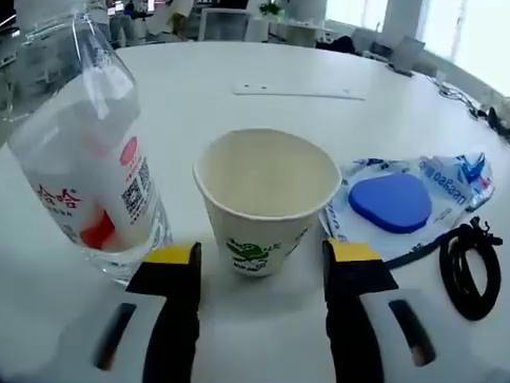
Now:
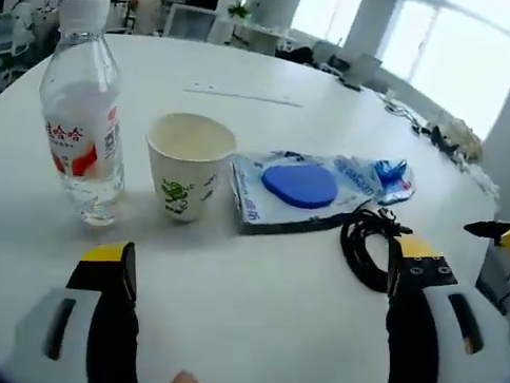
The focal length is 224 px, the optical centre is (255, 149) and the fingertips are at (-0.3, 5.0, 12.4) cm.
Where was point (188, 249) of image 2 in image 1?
[266, 313]
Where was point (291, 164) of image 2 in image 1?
[376, 174]
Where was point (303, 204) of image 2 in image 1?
[402, 228]
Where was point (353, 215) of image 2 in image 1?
[452, 233]
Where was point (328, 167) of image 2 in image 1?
[414, 173]
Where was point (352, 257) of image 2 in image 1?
[451, 286]
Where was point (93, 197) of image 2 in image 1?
[125, 269]
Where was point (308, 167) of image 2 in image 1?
[394, 176]
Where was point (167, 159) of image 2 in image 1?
[234, 217]
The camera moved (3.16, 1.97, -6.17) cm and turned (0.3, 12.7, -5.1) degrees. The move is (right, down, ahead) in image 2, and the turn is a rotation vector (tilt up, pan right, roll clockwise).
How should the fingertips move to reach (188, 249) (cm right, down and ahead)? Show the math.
In image 1: (266, 313)
Lens distortion: too large to triangulate
Depth ≈ 17.4 cm
Right of the camera ≈ -5.8 cm
Down from the camera ≈ 8.7 cm
Offset = (right, down, depth) - fingertips = (-5.8, 8.7, 17.4) - (-0.3, 5.0, 12.4) = (-5.5, 3.7, 5.0) cm
Between the fingers? no
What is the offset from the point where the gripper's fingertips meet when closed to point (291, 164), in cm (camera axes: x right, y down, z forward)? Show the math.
In image 1: (376, 174)
Lens distortion: too large to triangulate
Depth ≈ 31.4 cm
Right of the camera = (x - centre x) · depth / focal length = (291 - 255) · 31.4 / 224 = 5.0 cm
Down from the camera = (y - centre y) · depth / focal length = (164 - 149) · 31.4 / 224 = 2.1 cm
Offset = (right, down, depth) - fingertips = (5.0, 2.1, 31.4) - (-0.3, 5.0, 12.4) = (5.3, -2.9, 19.0) cm
Between the fingers? no
